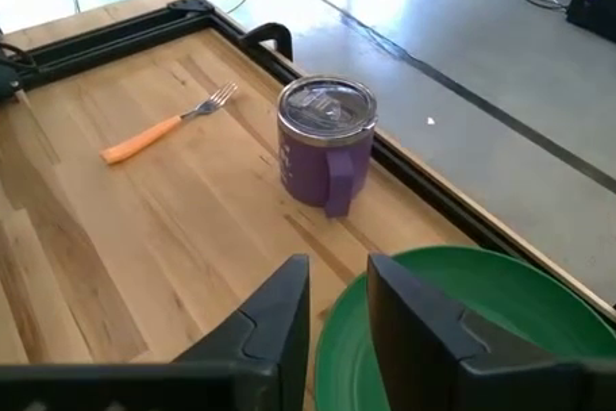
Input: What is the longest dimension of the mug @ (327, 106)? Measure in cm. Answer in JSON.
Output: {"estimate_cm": 14.7}
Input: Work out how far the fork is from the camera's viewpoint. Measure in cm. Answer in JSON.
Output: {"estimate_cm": 53.7}
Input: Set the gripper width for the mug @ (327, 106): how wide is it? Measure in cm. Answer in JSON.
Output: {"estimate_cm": 9.4}
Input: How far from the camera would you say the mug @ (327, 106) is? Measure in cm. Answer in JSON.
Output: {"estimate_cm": 44.6}
